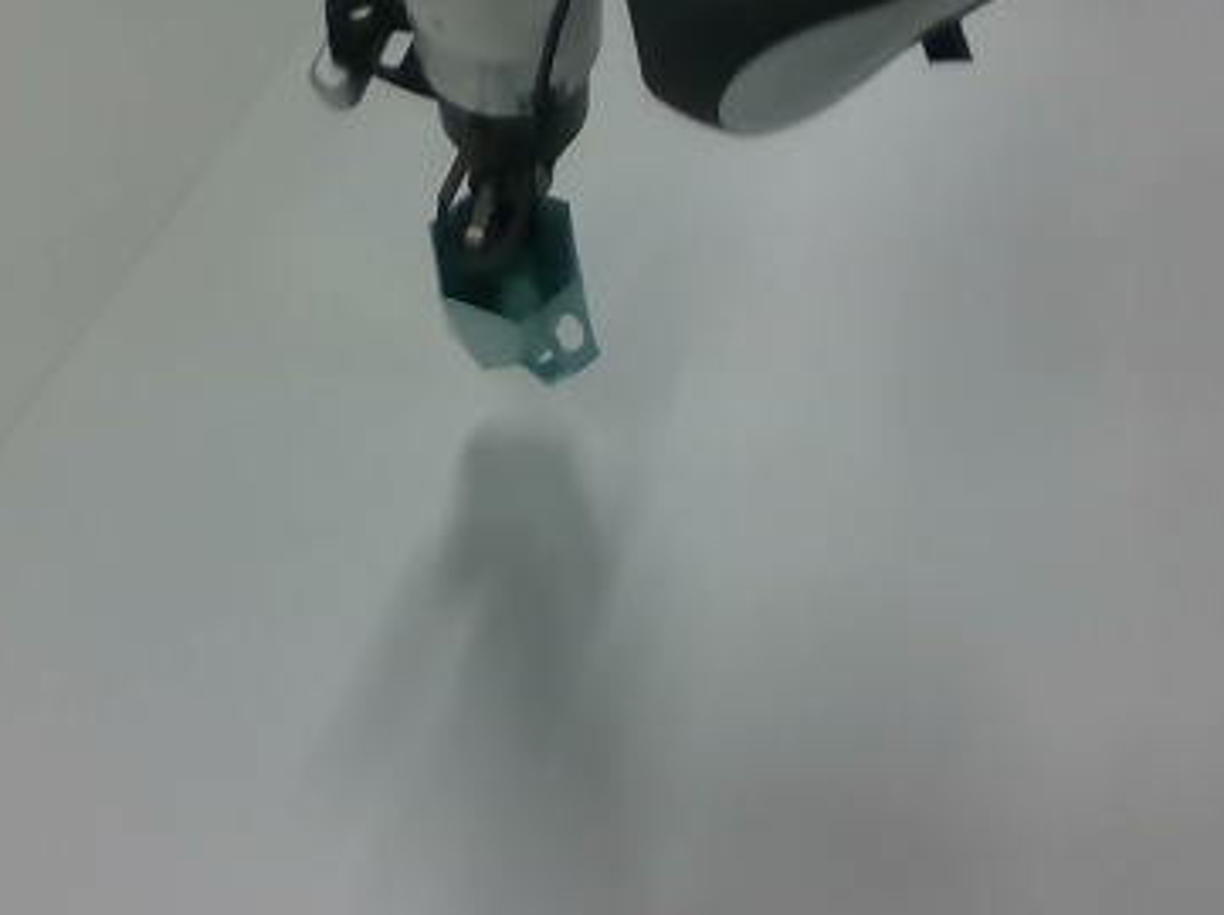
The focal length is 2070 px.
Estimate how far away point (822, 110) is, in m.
0.831
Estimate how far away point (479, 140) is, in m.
0.985
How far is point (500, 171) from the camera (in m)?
1.007
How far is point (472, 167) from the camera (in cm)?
101.3
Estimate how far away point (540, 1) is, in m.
0.870
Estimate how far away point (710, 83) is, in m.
0.811
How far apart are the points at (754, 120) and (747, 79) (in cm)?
2.5
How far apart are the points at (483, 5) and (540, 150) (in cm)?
13.9
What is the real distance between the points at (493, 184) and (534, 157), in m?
0.029
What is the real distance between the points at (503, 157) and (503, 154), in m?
0.003
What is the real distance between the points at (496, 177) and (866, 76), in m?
0.230
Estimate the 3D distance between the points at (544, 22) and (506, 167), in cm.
12.4
